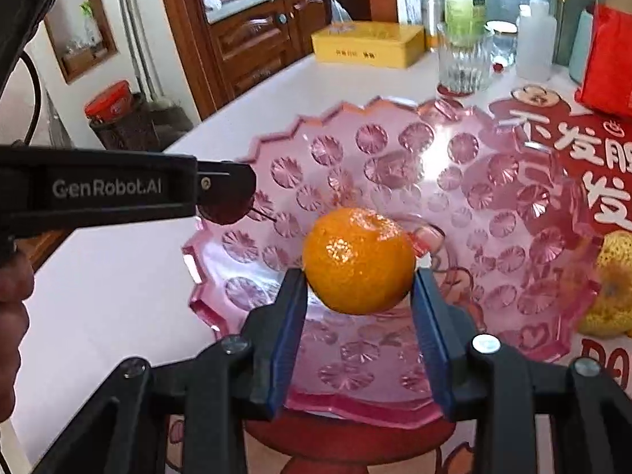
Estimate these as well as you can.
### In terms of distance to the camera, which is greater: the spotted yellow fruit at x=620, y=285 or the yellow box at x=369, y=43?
My answer is the yellow box.

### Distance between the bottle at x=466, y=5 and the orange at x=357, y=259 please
My estimate is 0.527 meters.

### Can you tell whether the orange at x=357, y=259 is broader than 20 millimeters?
Yes

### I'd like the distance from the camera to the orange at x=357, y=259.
0.108 meters or so.

